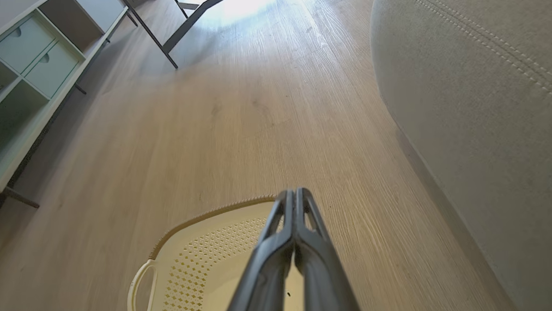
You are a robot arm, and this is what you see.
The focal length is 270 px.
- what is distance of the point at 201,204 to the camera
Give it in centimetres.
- 75.3 cm
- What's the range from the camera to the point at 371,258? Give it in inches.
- 18.8 in
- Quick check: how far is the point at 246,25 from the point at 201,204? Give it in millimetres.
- 1011 mm
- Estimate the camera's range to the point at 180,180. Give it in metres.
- 0.860 m
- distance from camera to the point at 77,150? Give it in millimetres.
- 1343 mm
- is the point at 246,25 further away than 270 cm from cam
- no
